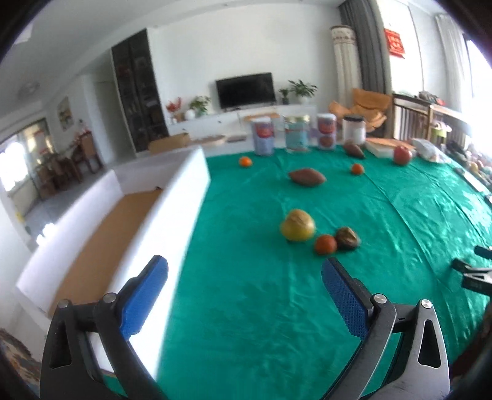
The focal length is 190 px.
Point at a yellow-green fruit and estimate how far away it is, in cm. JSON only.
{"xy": [298, 227], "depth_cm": 25.6}
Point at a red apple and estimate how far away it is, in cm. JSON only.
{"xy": [402, 156], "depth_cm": 40.4}
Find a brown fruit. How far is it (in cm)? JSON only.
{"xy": [306, 177], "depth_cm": 38.7}
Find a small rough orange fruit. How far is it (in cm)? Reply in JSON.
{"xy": [325, 245], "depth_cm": 23.7}
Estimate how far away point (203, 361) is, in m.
0.146
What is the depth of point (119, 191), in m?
0.477
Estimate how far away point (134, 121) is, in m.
2.651
